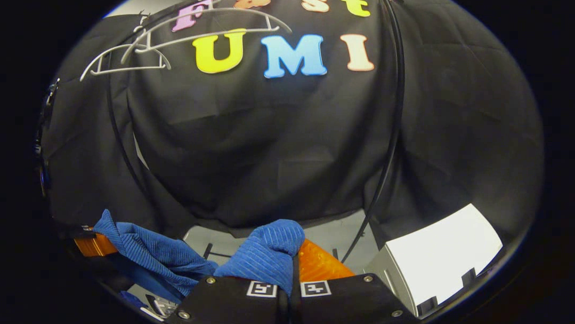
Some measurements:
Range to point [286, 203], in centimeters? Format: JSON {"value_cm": 111.1}
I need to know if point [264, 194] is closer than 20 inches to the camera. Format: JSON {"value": false}
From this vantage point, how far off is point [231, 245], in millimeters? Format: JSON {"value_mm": 1103}
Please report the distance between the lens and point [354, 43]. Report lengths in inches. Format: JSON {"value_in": 27.3}
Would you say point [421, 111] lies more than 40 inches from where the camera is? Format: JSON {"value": false}
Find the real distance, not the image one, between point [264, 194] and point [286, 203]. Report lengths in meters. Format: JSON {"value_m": 0.169}
